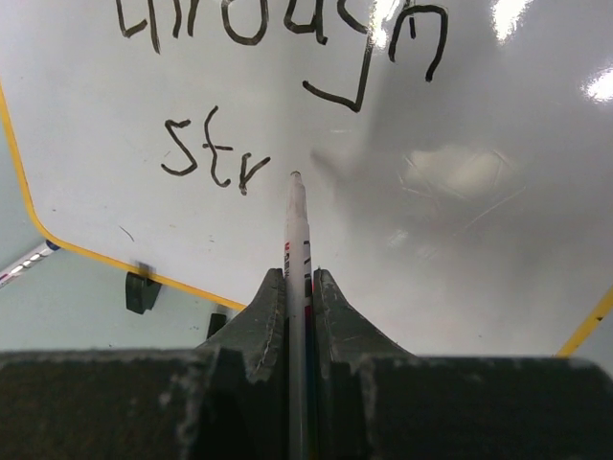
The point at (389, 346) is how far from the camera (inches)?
3.2
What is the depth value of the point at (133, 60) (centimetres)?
20.1
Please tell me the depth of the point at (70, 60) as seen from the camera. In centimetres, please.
21.0
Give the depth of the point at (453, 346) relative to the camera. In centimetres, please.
23.8
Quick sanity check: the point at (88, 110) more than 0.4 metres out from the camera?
No.
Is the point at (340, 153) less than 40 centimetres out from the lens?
Yes.
